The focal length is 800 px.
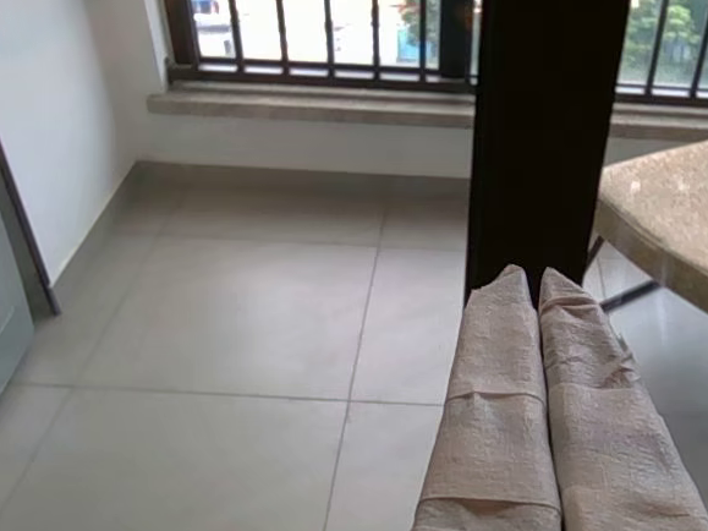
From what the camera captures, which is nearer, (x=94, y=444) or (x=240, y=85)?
(x=94, y=444)

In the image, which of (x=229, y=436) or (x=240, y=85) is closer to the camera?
(x=229, y=436)

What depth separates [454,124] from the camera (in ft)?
6.828

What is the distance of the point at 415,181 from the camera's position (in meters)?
2.176

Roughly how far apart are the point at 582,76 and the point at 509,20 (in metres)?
0.059

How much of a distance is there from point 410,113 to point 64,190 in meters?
0.840

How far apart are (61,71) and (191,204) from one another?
0.446m

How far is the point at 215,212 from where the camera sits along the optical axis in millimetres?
2157

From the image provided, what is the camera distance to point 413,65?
6.961ft

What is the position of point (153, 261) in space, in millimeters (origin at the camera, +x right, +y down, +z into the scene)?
(-475, -2, 2020)

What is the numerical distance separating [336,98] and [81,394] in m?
0.972

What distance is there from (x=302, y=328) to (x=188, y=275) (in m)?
0.341

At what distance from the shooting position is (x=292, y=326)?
1806 mm

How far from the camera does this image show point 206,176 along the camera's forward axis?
2.256 metres

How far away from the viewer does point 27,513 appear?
4.787 ft

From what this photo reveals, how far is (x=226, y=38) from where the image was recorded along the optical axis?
7.091ft

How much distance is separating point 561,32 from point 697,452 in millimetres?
1179

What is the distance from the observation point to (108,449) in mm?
1560

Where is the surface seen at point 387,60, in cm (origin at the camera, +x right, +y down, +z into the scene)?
(9.6, -52.3, 212.5)

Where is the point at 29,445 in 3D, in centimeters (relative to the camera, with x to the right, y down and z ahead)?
(-61.1, 35.0, 158.1)

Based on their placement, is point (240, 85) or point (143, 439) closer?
point (143, 439)
